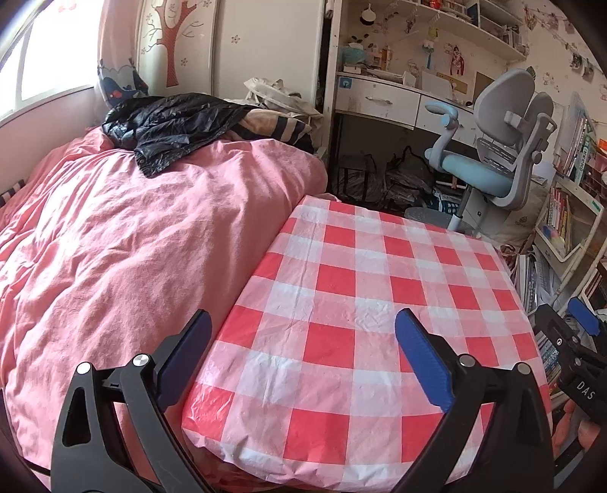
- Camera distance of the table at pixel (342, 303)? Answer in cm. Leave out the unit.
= 29.5
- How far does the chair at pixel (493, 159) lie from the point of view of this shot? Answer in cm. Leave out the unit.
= 56.0
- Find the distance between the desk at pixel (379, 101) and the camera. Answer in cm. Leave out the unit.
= 91.5
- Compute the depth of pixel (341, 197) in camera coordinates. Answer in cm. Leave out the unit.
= 143.6
